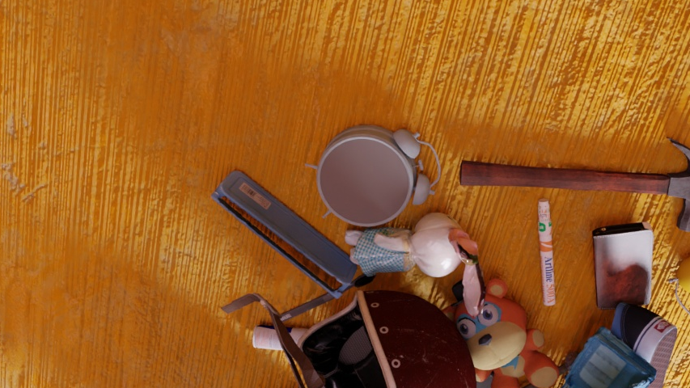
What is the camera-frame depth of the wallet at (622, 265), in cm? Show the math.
Edge pixels: (614, 225), (614, 308)
Physical size across the line of sight ≈ 10.5 cm
Size in pixels = 308 − 225 = 83 px
Focal length ≈ 740 px
Distance = focal length × physical size ÷ size in pixels = 740 × 10.5 ÷ 83 = 93.6 cm
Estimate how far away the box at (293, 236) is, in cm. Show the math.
Edge pixels: (221, 181), (351, 283)
Physical size across the line of sight ≈ 21.3 cm
Size in pixels = √((351 − 221)² + (283 − 181)²) = 165 px
Distance = focal length × physical size ÷ size in pixels = 740 × 21.3 ÷ 165 = 95.5 cm
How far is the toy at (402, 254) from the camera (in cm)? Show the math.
Edge pixels: (345, 232), (484, 285)
Physical size across the line of sight ≈ 18.8 cm
Size in pixels = √((484 − 345)² + (285 − 232)²) = 149 px
Distance = focal length × physical size ÷ size in pixels = 740 × 18.8 ÷ 149 = 93.4 cm
